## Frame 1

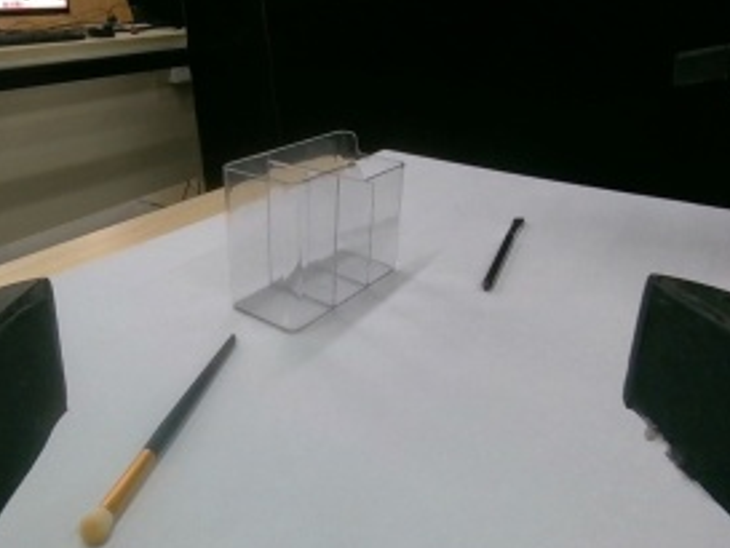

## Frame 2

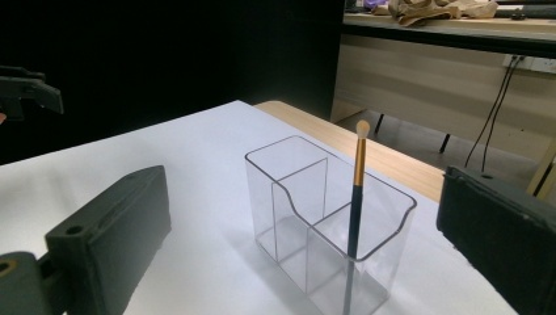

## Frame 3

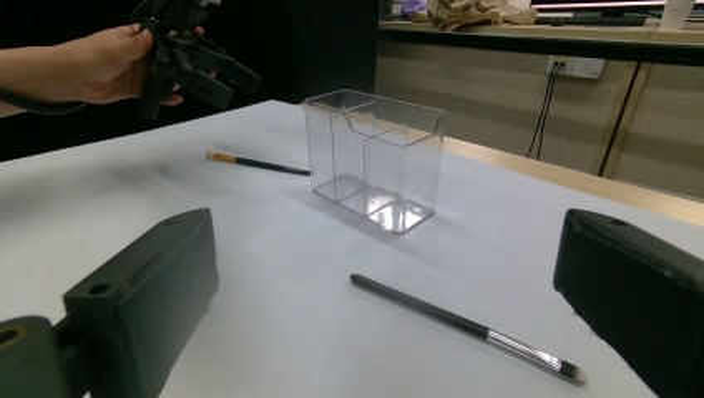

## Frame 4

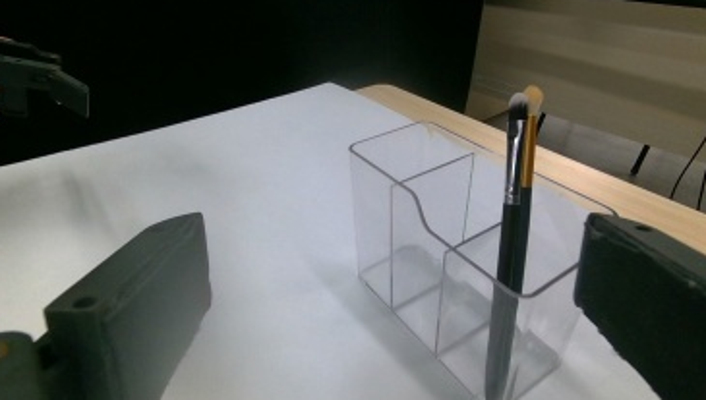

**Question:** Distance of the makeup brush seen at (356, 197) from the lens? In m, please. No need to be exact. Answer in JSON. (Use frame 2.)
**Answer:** {"answer_m": 0.21}

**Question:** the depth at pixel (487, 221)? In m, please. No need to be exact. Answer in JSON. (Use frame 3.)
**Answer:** {"answer_m": 0.34}

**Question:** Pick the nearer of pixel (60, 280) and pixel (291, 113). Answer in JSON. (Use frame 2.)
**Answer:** {"answer": "pixel (60, 280)"}

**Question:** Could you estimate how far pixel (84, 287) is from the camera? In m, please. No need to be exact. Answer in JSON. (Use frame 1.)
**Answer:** {"answer_m": 0.41}

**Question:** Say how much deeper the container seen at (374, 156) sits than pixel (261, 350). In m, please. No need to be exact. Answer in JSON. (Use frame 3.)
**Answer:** {"answer_m": 0.08}

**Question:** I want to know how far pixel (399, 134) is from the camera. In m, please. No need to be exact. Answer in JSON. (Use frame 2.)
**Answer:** {"answer_m": 1.84}

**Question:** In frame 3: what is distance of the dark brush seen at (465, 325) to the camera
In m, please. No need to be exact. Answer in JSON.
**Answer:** {"answer_m": 0.23}

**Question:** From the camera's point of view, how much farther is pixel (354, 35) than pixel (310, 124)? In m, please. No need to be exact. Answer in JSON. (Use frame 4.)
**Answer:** {"answer_m": 0.78}

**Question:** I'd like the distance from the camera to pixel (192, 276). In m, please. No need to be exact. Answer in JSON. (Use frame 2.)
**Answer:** {"answer_m": 0.26}

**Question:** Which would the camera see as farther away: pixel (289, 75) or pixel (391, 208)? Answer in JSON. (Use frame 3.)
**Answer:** {"answer": "pixel (289, 75)"}

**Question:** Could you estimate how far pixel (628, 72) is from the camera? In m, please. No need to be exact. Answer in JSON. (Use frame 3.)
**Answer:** {"answer_m": 1.16}

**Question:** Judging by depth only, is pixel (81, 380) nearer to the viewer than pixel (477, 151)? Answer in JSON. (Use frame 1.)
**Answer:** {"answer": true}

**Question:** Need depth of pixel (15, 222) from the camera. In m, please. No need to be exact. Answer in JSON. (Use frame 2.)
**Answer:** {"answer_m": 0.33}

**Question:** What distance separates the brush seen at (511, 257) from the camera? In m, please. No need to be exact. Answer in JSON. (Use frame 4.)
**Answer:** {"answer_m": 0.20}

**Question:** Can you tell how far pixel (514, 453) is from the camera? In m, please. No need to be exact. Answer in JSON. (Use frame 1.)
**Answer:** {"answer_m": 0.29}

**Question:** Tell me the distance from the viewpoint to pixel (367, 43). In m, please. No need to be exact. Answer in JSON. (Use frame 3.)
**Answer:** {"answer_m": 1.41}

